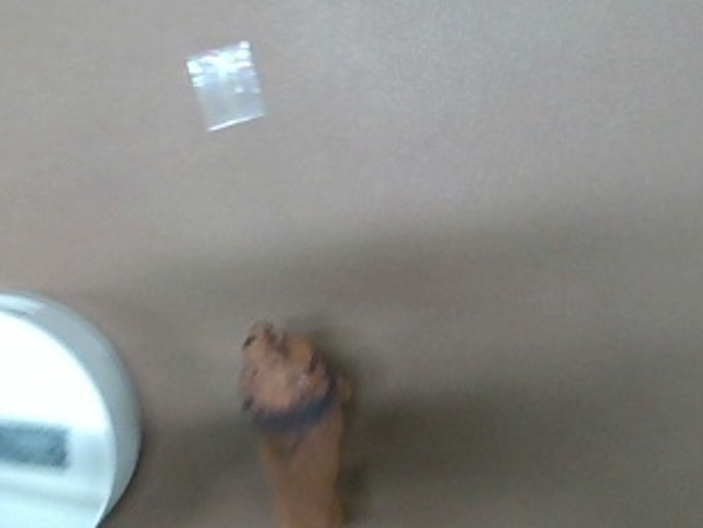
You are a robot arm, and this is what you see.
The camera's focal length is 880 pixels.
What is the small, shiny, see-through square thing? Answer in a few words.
A small clear plastic packet
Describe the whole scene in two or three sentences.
The view shows a plain brownish-grey surface with a few things spread across it. A small shiny clear packet lies near the top left, a round white object with a grey panel is cut off at the lower left, and an orange-brown figure with a dark band stands near the bottom. The picture is blurry, and the right side of the surface is empty apart from soft shadows.
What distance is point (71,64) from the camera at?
0.344 meters
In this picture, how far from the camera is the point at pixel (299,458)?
0.314 meters
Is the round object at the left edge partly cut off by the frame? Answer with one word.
Yes
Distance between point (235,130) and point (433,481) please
0.163 meters
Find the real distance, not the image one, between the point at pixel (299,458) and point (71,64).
0.179 meters
